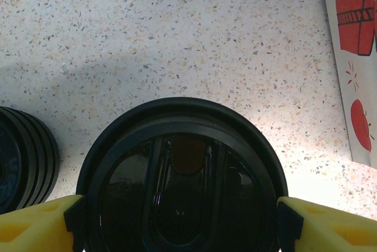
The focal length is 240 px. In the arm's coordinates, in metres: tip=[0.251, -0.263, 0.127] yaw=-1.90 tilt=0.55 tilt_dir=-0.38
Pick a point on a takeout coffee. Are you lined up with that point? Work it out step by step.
Takeout coffee: pixel (180, 202)
Spot straight below the gripper: (180, 208)
Offset right in the image ≈ 0.000 m
Offset up in the image ≈ 0.003 m
Image right, in the arm's axes = (cos(yaw), sin(yaw)) = (cos(-1.90), sin(-1.90)) = (-0.323, -0.946)
Image up, in the arm's axes = (-sin(yaw), cos(yaw)) = (0.946, -0.323)
Move = offset right × image right + offset up × image up = 0.000 × (-0.323, -0.946) + 0.003 × (0.946, -0.323) = (0.003, -0.001) m
New position = tip + move = (0.251, -0.263) + (0.003, -0.001) = (0.254, -0.264) m
Distance to move = √(0.003² + (-0.001)²) = 0.003 m
Lined up (within 0.02 m)? 0.003 < 0.02, so yes
